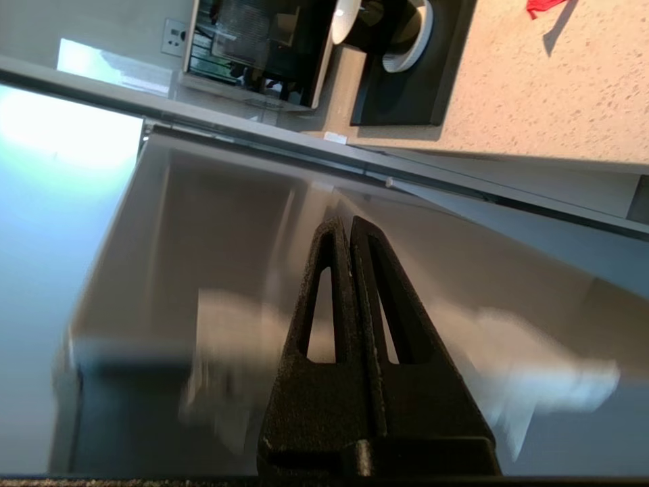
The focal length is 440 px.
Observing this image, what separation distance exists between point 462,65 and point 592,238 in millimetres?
644

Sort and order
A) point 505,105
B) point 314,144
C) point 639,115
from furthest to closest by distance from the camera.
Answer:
point 314,144, point 505,105, point 639,115

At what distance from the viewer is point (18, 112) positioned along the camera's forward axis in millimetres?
555

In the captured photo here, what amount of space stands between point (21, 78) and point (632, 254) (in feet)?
4.040

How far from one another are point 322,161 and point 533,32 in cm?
42.5

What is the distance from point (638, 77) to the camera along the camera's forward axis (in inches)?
13.14

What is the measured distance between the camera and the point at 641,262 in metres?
1.046

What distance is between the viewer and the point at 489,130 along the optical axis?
0.474 meters

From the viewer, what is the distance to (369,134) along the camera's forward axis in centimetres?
77.0

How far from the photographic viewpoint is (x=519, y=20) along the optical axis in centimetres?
46.6

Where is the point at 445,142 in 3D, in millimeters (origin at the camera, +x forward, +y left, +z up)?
(540, -146, 123)

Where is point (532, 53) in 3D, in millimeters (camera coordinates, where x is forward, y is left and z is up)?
(439, -204, 188)

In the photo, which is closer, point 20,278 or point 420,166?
point 20,278

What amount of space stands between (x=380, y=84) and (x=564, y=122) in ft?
1.305

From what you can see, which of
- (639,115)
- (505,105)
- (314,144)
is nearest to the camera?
(639,115)

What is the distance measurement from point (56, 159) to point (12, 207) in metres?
0.087

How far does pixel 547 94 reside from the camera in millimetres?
410

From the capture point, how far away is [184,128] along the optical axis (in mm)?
702

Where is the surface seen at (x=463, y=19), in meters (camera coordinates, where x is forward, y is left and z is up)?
(0.545, -0.170, 0.276)

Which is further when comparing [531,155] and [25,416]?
[25,416]

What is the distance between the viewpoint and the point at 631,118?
1.091 ft

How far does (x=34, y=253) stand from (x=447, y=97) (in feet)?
1.933
